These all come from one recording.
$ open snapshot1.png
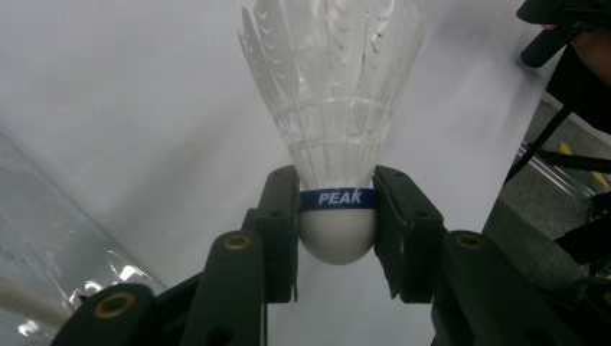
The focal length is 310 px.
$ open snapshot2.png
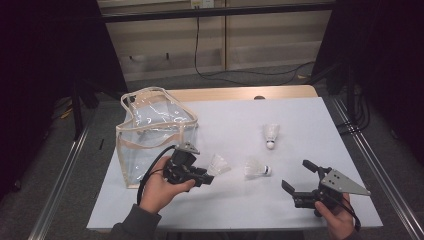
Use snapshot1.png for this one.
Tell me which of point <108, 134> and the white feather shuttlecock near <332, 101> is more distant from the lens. Point <108, 134>
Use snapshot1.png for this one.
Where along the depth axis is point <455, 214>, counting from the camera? About 23.2 cm
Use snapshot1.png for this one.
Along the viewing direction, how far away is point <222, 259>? About 6.4 cm
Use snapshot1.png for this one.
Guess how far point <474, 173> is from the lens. About 25.1 cm
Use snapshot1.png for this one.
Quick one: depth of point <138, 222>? About 17.3 cm
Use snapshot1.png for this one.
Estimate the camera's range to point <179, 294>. About 6.5 cm
